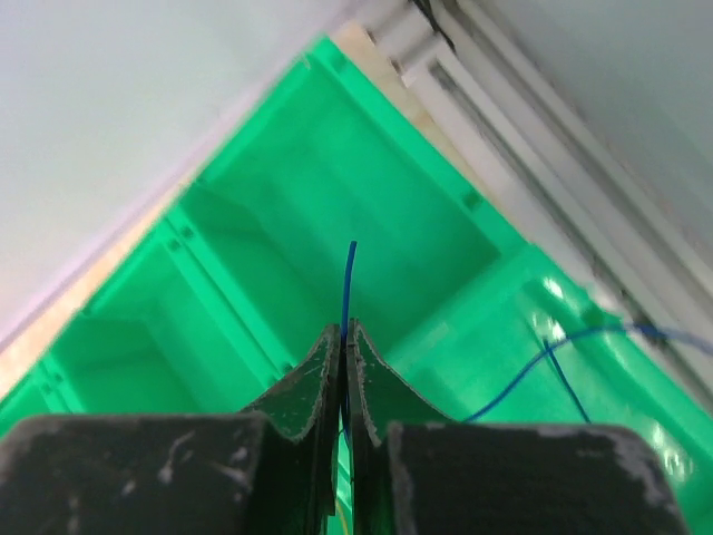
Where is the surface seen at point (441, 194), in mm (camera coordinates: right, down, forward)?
(36, -33, 186)

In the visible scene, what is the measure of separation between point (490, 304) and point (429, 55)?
0.190 m

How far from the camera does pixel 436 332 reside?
6.91 inches

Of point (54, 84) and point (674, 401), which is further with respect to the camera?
point (54, 84)

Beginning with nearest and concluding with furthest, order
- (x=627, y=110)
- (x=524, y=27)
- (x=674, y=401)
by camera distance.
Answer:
(x=674, y=401) < (x=627, y=110) < (x=524, y=27)

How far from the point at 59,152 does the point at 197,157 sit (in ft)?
0.306

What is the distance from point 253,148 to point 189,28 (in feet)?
0.242

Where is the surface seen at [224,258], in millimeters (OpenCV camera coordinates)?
(-68, -7, 224)

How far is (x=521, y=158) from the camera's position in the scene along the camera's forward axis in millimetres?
262

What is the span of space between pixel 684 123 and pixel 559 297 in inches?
3.99

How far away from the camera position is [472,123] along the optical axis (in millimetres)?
271

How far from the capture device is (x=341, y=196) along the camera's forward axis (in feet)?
0.912

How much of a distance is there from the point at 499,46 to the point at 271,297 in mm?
217

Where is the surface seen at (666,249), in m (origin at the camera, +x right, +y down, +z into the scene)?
(0.169, -0.012, 0.236)

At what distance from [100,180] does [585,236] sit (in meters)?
0.318

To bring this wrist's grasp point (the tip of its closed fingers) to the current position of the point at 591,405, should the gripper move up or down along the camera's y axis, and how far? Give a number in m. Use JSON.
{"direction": "down", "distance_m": 0.050}

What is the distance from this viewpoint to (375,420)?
7.1 cm

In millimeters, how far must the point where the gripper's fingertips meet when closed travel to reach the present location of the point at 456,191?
76

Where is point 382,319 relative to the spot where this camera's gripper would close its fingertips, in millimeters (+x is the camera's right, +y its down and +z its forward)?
(20, 9, 118)

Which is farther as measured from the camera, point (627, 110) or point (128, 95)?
point (128, 95)

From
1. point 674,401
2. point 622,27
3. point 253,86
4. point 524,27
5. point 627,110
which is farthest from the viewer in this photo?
point 253,86

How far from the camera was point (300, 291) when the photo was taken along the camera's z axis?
0.268 meters

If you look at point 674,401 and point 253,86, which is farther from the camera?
point 253,86

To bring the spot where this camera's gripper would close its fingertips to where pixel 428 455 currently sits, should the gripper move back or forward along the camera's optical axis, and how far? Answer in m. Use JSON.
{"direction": "back", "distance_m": 0.117}

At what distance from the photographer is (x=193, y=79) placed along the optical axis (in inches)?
10.89

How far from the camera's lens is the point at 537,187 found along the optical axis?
0.260 m

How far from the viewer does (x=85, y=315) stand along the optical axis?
0.290 metres
